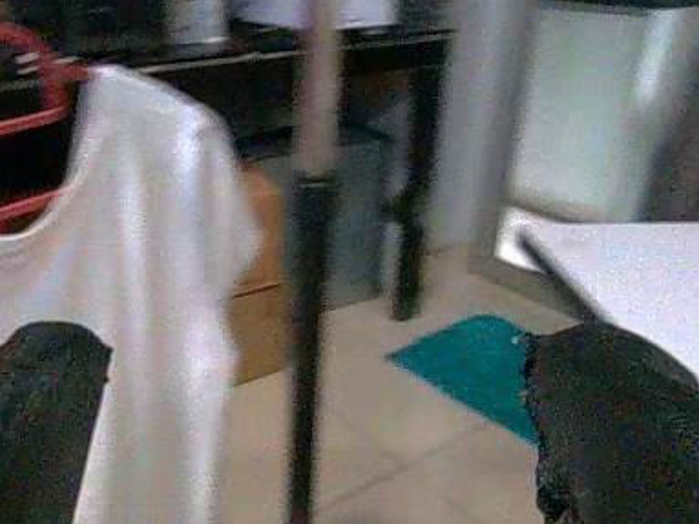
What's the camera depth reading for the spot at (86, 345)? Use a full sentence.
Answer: Relative to the camera, the spot at (86, 345) sits at a depth of 9.4 cm.
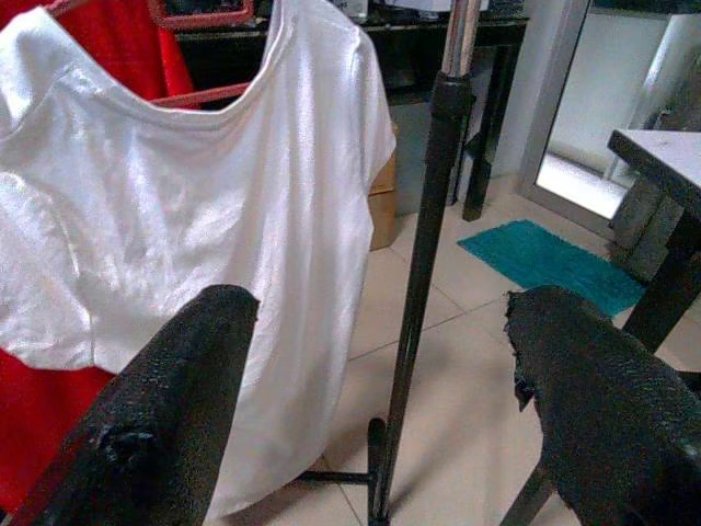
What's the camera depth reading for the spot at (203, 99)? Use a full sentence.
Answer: Relative to the camera, the spot at (203, 99) sits at a depth of 34.6 cm.
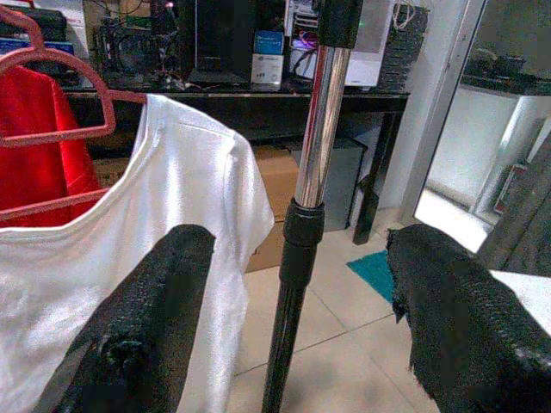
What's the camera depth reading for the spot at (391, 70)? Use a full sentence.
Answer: Relative to the camera, the spot at (391, 70) sits at a depth of 120.6 cm.
